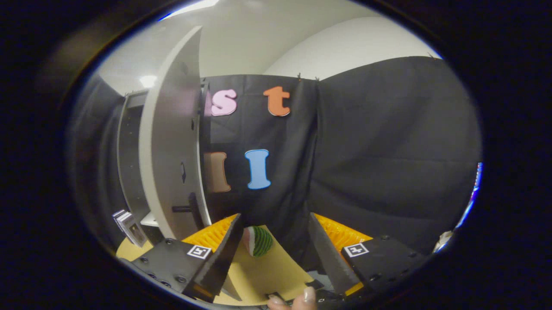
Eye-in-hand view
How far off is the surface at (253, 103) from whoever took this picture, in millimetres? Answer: roughly 828 mm
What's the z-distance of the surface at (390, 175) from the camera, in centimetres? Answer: roughly 48.3 cm
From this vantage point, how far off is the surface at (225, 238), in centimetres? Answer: roughly 9.0 cm
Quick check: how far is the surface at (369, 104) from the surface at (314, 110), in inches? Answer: roughly 15.8 in
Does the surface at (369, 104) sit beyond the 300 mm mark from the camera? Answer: yep
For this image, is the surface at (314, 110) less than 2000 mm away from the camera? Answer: yep
